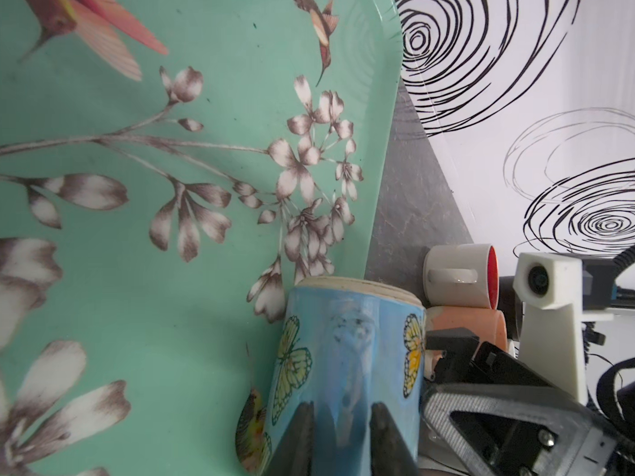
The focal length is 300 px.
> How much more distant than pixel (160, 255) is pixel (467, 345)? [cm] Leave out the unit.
8.1
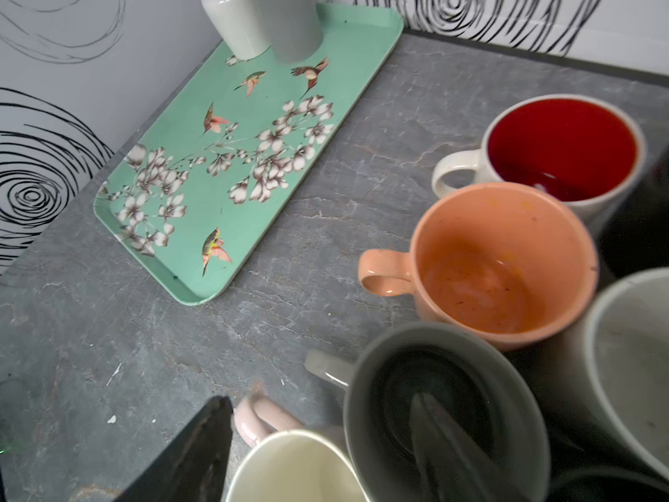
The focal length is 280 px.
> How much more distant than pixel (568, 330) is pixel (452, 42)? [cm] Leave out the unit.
20.8
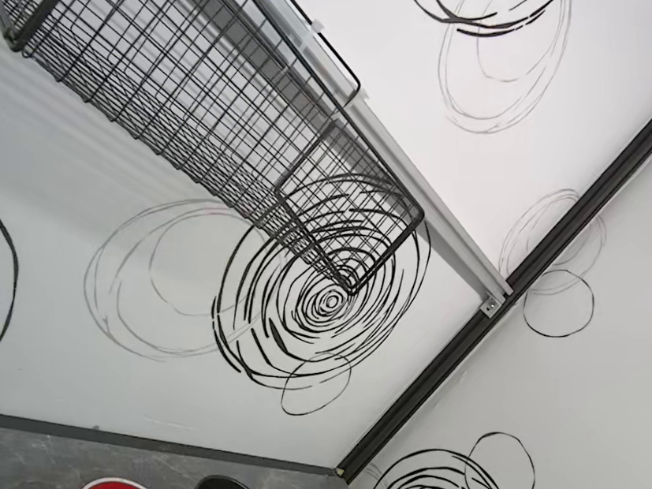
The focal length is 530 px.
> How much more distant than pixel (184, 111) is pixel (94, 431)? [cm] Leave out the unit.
13.4
